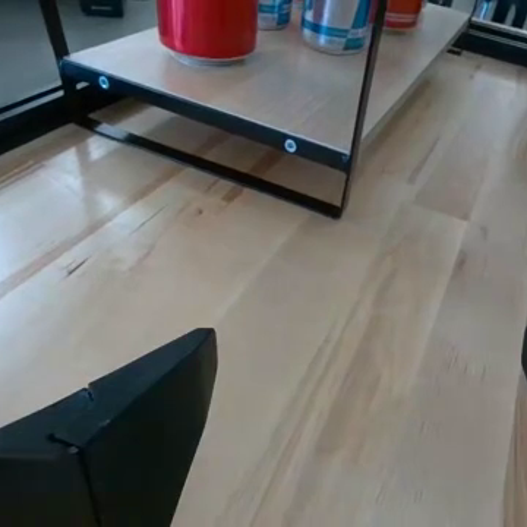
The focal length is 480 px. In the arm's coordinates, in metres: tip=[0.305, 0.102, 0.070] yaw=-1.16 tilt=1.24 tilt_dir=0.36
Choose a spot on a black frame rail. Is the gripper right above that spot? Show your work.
Black frame rail: pixel (75, 73)
Spot straight below the gripper: (326, 509)
Offset right in the image ≈ -0.168 m
Offset up in the image ≈ 0.235 m
Image right, in the arm's axes = (cos(yaw), sin(yaw)) = (cos(-1.16), sin(-1.16)) = (0.399, -0.917)
Image up, in the arm's axes = (-sin(yaw), cos(yaw)) = (0.917, 0.399)
Move = offset right × image right + offset up × image up = -0.168 × (0.399, -0.917) + 0.235 × (0.917, 0.399) = (0.148, 0.248) m
Goal = tip + move = (0.305, 0.102) + (0.148, 0.248) = (0.453, 0.350) m
Length of the move = √(0.148² + 0.248²) = 0.289 m
Lined up (within 0.02 m)? 0.289 ≥ 0.02, so no
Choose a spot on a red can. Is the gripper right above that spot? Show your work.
Red can: pixel (205, 27)
Spot straight below the gripper: (326, 509)
Offset right in the image ≈ -0.090 m
Offset up in the image ≈ 0.254 m
Image right, in the arm's axes = (cos(yaw), sin(yaw)) = (cos(-1.16), sin(-1.16)) = (0.399, -0.917)
Image up, in the arm's axes = (-sin(yaw), cos(yaw)) = (0.917, 0.399)
Move = offset right × image right + offset up × image up = -0.090 × (0.399, -0.917) + 0.254 × (0.917, 0.399) = (0.197, 0.184) m
Goal = tip + move = (0.305, 0.102) + (0.197, 0.184) = (0.502, 0.286) m
Length of the move = √(0.197² + 0.184²) = 0.270 m
Lined up (within 0.02 m)? 0.270 ≥ 0.02, so no
